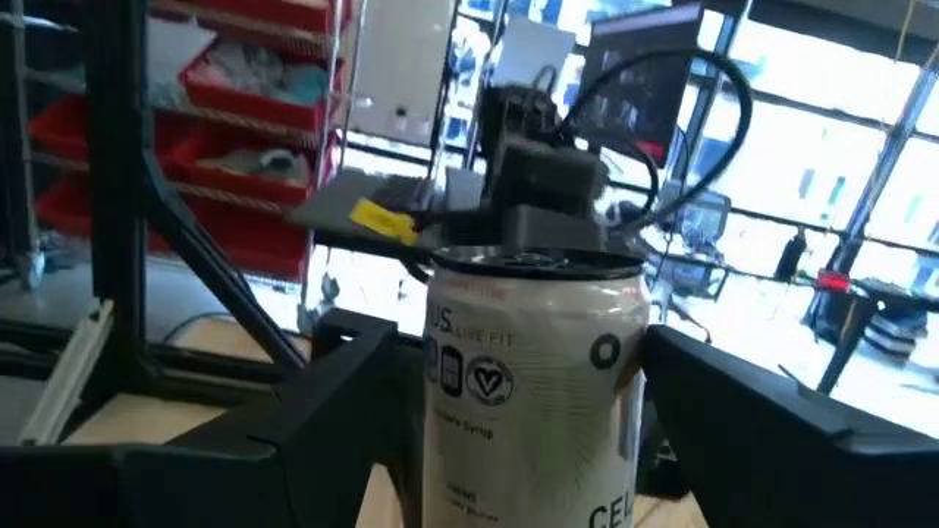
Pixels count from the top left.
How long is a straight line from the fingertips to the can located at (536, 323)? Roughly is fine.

0.02 meters

